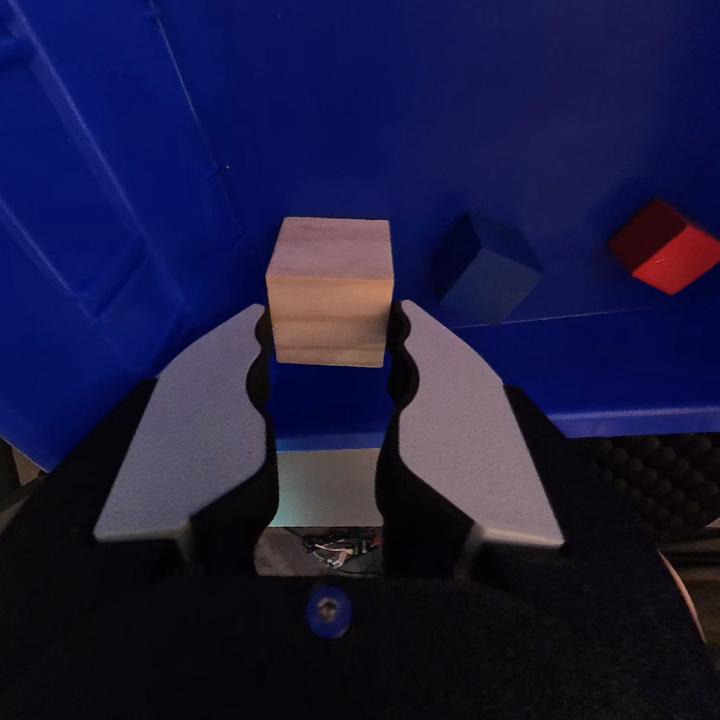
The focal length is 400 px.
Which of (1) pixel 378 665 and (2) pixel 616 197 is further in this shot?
(2) pixel 616 197

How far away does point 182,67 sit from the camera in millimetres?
108

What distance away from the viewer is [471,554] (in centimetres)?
6.7

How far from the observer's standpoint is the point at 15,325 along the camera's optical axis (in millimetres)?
66

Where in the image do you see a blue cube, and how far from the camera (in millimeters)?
[487,268], 129 millimeters

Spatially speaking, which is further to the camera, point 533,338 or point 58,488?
point 533,338

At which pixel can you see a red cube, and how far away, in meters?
(671, 247), 0.129 meters

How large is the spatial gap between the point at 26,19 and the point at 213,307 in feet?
0.260

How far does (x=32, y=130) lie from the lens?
6.7cm

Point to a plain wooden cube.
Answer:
[329, 291]

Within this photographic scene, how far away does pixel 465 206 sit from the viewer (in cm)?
14.0

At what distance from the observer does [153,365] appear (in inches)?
3.99

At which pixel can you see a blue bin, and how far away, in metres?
[321, 66], 0.109 metres

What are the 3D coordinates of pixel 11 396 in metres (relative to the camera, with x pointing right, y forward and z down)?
(-0.062, 0.066, 0.006)

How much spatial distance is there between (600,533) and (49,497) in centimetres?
9.0

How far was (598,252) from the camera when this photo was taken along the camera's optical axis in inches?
6.05

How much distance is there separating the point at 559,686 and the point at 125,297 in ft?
0.338

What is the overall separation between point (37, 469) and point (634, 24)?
2311 millimetres

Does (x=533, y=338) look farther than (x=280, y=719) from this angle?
Yes

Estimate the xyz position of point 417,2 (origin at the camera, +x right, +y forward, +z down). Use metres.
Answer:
(0.015, 0.099, -0.095)

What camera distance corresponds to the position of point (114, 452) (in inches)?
2.85
